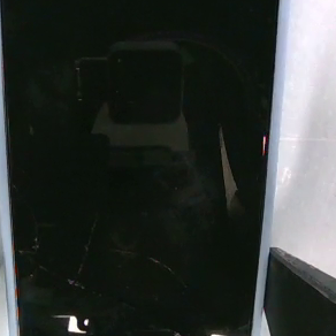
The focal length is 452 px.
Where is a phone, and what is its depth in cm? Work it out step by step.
Position in the image: (137, 189)
Endpoints: (0, 188), (273, 192)
Apparent span = √((273 − 0)² + (192 − 188)²) = 273 px
Actual span ≈ 8.1 cm
Depth = focal length × actual span ÷ apparent span = 452 × 8.1 ÷ 273 = 13.4 cm
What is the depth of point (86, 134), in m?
0.127
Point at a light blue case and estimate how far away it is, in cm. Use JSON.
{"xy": [1, 160], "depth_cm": 13.2}
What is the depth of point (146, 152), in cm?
12.8
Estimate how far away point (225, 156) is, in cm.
12.8
